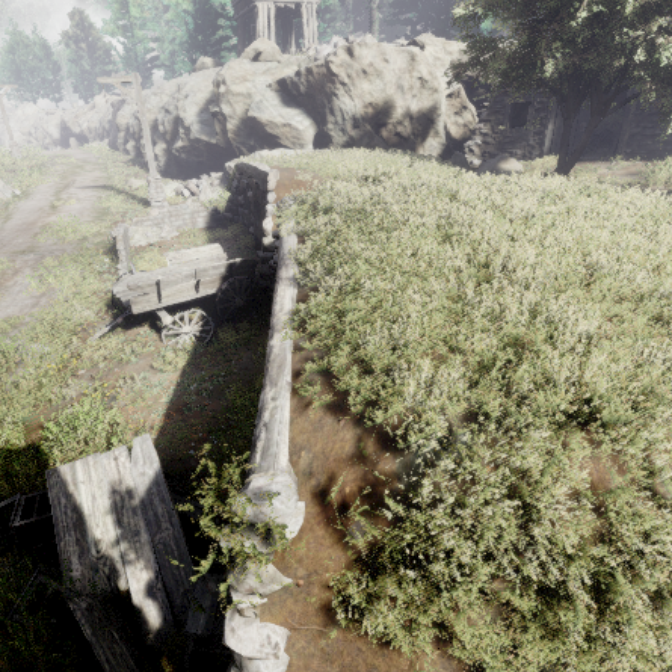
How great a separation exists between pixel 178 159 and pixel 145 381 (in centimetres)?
1883

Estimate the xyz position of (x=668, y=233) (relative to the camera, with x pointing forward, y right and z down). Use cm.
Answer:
(575, 362, -109)

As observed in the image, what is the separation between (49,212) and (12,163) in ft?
58.2

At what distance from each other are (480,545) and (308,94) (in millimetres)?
20236

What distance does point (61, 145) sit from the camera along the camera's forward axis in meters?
57.3

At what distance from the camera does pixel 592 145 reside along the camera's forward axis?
65.3 ft

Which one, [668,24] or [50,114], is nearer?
[668,24]

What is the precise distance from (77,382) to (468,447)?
27.4 feet

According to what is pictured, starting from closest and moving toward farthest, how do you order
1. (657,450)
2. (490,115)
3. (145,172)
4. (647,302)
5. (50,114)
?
1. (657,450)
2. (647,302)
3. (490,115)
4. (145,172)
5. (50,114)

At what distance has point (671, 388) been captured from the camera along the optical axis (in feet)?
10.9

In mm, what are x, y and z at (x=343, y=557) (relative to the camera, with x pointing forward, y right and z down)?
(3072, 46, 1472)

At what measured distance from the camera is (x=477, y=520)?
10.2 feet

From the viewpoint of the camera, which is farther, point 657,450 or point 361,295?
point 361,295

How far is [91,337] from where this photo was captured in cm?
1043

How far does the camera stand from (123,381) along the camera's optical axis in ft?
29.5

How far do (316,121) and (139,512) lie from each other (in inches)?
730

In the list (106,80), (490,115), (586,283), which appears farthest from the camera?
(490,115)

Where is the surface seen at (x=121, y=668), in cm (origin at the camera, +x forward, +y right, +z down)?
(422, -206, 320)

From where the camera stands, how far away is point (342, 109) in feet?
64.8

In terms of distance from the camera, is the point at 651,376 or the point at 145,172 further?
the point at 145,172

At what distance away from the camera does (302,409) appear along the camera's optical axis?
3.77 metres

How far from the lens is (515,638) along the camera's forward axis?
10.3ft

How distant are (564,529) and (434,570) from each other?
813 mm
